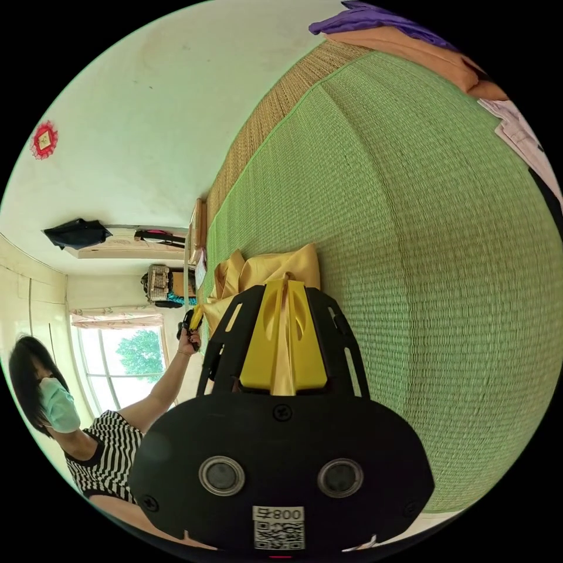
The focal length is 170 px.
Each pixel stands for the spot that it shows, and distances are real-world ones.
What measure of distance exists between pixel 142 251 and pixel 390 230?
2.266 metres

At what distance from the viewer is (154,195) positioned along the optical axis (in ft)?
2.196

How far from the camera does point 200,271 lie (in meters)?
0.834

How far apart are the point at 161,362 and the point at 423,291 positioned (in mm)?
3350

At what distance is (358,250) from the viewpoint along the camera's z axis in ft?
0.508

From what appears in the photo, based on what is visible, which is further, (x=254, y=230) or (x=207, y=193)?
(x=207, y=193)

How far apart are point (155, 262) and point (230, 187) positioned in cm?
188.5

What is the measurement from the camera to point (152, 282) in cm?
171.4

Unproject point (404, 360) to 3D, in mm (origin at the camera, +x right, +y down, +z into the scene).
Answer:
(107, 66, 115)

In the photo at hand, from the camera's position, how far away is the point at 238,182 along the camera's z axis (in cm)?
41.9

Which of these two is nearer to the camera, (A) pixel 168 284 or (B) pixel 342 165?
(B) pixel 342 165

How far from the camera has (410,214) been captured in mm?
109

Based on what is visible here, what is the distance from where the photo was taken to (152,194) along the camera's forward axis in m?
0.656

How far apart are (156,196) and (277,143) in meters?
0.844

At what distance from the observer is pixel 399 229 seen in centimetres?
12.0

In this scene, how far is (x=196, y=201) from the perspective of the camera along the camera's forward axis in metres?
0.790

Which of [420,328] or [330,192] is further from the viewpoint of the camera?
[330,192]

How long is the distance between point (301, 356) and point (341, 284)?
122 mm

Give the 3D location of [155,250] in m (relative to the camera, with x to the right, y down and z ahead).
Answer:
(-1.504, -0.420, 1.565)

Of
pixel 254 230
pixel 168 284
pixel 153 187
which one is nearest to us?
pixel 254 230

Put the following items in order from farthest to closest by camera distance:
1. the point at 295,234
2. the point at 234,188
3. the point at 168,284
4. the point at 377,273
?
1. the point at 168,284
2. the point at 234,188
3. the point at 295,234
4. the point at 377,273

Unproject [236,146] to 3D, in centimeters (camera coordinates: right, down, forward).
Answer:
(-17.3, -50.4, 45.1)

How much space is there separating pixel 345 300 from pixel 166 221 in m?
1.301
